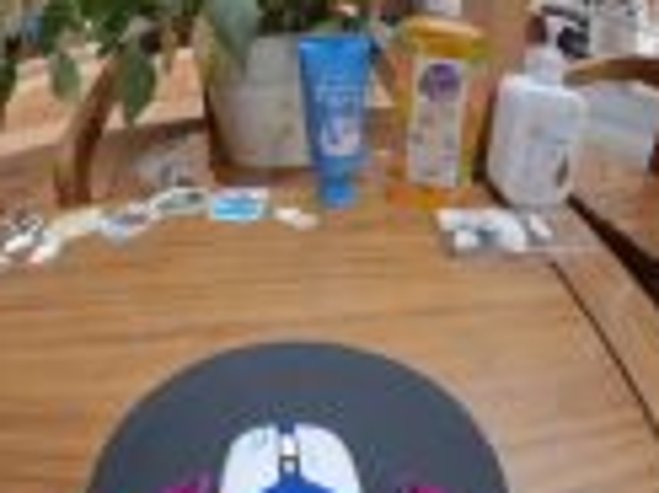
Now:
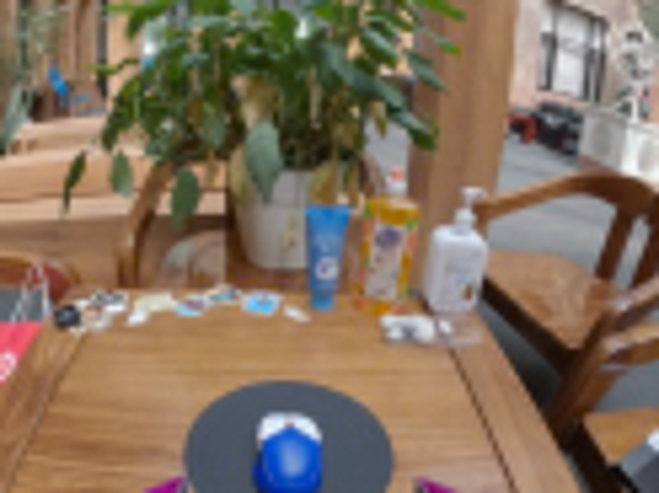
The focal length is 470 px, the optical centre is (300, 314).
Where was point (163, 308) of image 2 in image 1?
[85, 231]
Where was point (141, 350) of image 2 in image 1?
[41, 306]
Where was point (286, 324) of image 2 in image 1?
[280, 234]
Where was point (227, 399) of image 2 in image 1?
[173, 389]
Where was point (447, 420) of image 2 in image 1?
[584, 399]
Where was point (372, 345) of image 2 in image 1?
[428, 261]
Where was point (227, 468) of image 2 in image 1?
out of view
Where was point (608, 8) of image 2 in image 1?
out of view
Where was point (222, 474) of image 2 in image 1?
out of view
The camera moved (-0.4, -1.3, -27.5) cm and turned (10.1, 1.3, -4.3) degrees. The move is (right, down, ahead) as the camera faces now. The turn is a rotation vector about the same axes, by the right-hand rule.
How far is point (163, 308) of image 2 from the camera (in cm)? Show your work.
Same point in image 1: (85, 231)
Lens distortion: too large to triangulate
Depth by eye ≈ 69.6 cm
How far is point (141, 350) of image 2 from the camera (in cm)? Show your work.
Same point in image 1: (41, 306)
Lens distortion: too large to triangulate
Depth by eye ≈ 60.3 cm
